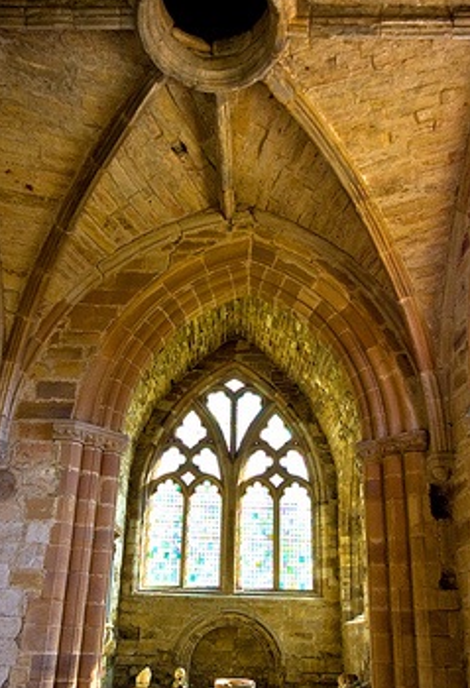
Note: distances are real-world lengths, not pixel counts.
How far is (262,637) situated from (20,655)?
23.1ft

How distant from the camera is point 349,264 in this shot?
7223 mm

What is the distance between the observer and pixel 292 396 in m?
13.5

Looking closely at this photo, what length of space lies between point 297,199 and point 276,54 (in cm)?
189

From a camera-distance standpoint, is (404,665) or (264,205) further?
(264,205)

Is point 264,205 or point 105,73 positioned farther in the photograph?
point 264,205

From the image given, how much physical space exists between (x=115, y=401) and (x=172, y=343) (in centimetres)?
492

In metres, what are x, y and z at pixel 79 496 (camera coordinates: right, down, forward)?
(-1.63, 1.60, 6.45)

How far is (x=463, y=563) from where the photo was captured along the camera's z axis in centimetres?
581

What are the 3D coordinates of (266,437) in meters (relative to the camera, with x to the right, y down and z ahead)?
(0.65, 2.01, 13.44)

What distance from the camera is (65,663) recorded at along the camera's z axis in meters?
5.80

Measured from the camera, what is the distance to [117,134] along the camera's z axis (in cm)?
626

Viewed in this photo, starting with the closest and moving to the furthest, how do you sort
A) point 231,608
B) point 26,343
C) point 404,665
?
point 404,665 < point 26,343 < point 231,608

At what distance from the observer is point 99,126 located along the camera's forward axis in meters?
6.31

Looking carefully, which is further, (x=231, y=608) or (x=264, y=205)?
(x=231, y=608)

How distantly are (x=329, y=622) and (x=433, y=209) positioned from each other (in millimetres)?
8329

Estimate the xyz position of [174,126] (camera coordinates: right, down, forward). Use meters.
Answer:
(-0.62, -2.16, 6.44)

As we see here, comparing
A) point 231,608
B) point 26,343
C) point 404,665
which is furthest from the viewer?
point 231,608

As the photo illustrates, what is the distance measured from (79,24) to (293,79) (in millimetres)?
1914

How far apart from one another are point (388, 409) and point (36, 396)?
378cm

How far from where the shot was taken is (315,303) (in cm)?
757

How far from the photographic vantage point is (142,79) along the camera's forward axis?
19.6 ft

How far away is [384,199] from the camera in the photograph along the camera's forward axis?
21.5ft
